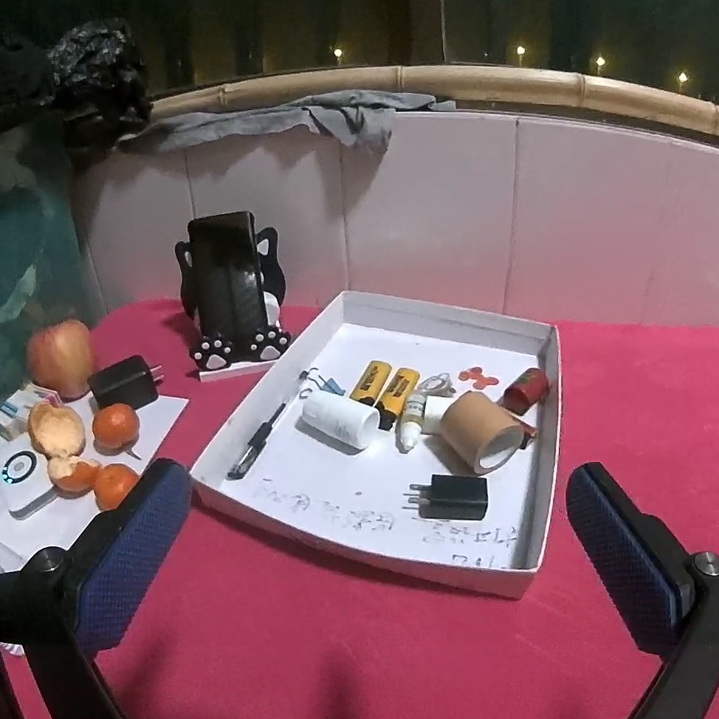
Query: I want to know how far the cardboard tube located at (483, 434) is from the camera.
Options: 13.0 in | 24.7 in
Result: 13.0 in
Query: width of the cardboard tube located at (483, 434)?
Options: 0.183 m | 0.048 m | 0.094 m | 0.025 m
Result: 0.048 m
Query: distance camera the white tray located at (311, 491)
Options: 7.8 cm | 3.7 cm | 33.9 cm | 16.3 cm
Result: 33.9 cm
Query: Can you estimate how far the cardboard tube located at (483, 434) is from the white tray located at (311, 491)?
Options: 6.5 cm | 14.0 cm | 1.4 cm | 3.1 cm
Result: 14.0 cm
